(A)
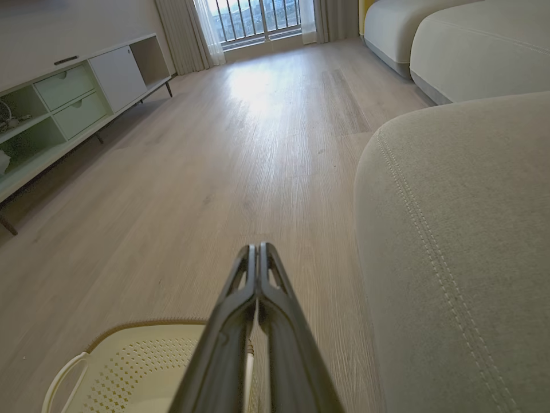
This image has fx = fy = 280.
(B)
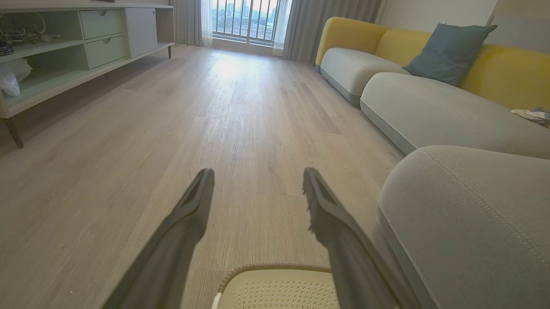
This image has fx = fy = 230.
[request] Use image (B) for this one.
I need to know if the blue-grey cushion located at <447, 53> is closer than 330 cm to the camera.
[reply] yep
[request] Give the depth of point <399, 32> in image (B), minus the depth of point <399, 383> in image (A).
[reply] 199.4 cm
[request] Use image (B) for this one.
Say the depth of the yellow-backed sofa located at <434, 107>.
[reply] 107.9 cm
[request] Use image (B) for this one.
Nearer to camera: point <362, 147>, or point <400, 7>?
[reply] point <362, 147>
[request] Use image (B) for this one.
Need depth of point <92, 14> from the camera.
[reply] 102.5 cm
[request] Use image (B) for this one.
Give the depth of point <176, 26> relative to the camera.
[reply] 286.7 cm
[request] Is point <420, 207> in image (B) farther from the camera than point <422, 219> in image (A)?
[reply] yep
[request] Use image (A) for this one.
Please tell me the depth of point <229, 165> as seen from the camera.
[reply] 120.4 cm
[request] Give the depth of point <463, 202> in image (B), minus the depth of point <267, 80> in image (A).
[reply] -172.4 cm
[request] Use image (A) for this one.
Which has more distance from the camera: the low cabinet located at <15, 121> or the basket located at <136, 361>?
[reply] the low cabinet
